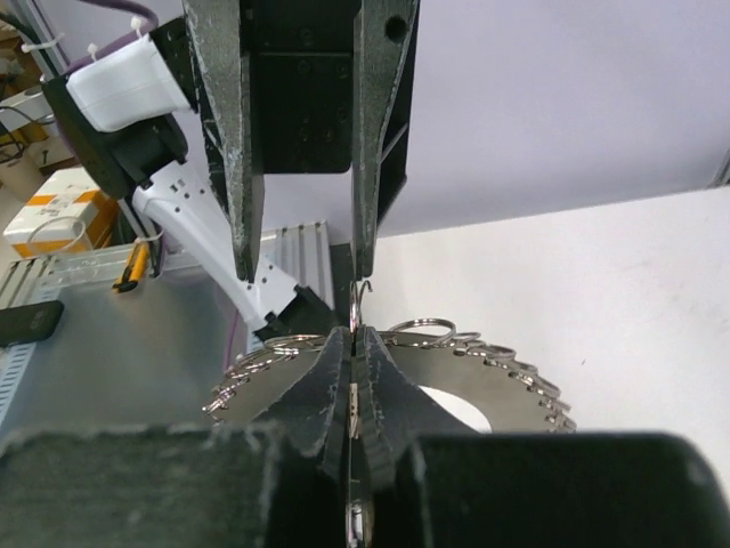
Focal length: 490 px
The distance between the lens and the point at (569,162) is 81.3 cm.
The scene depth at the point at (33,117) is 62.0 cm.
The distance between the lens and the point at (653,101) is 75.0 cm.
The real-world distance between the point at (220,88) and the point at (33,117) is approximately 60.9 cm.
The estimated distance from the point at (105,63) to the point at (653,101) is 74.6 cm.
The point at (514,256) is at a depth of 77.1 cm.
